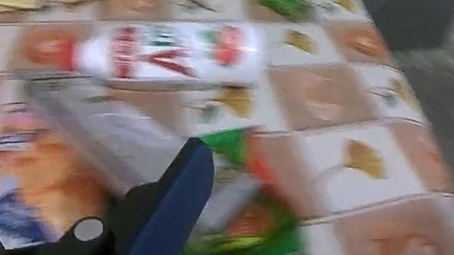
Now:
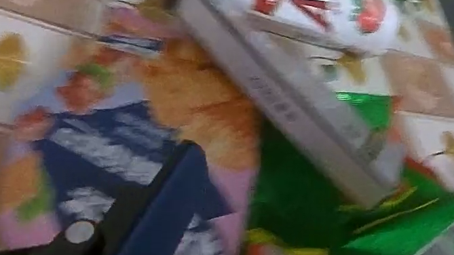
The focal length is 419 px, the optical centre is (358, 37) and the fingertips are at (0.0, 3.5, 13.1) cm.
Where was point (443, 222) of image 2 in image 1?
out of view
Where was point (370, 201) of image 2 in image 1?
[201, 248]
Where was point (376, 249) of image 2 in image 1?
out of view
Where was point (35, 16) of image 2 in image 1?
out of view
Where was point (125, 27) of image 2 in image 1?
[12, 127]
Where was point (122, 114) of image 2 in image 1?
[1, 203]
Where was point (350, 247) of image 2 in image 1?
out of view
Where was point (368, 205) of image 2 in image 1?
[202, 251]
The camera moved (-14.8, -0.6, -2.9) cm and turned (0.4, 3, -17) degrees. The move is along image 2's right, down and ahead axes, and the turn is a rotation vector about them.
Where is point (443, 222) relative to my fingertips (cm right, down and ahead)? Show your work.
Match in image 1: out of view, so can't triangulate
Estimated depth: about 23.8 cm
Right of the camera: about 5.3 cm
Down from the camera: about 11.5 cm
From the fingertips = (right, down, depth) - fingertips = (5.3, 11.5, 23.8) - (0.0, 3.5, 13.1) = (5.3, 8.0, 10.7) cm
Between the fingers? no
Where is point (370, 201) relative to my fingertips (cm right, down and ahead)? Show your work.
Match in image 1: (201, 248)
Lens distortion: too large to triangulate
Estimated depth: about 24.0 cm
Right of the camera: about 0.8 cm
Down from the camera: about 9.9 cm
From the fingertips = (right, down, depth) - fingertips = (0.8, 9.9, 24.0) - (0.0, 3.5, 13.1) = (0.8, 6.4, 10.9) cm
Between the fingers? no
